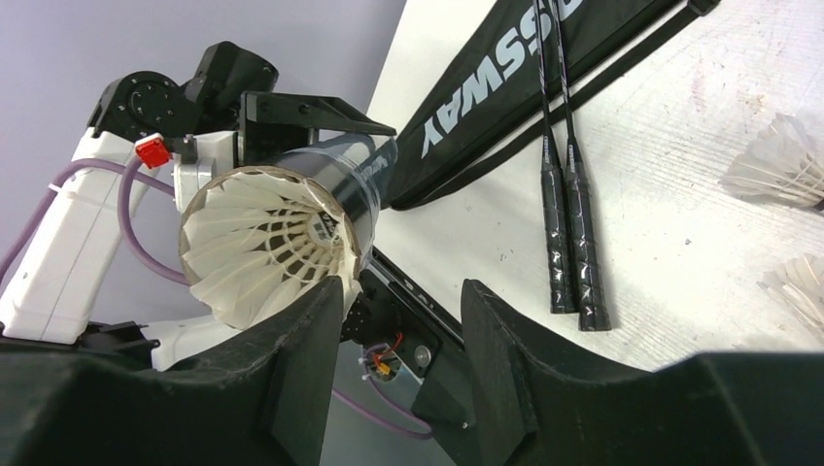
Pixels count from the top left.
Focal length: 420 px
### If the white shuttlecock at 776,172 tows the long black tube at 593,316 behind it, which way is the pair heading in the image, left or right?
right

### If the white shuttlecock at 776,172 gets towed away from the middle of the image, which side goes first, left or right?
right

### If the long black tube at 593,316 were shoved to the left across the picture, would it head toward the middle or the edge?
the middle

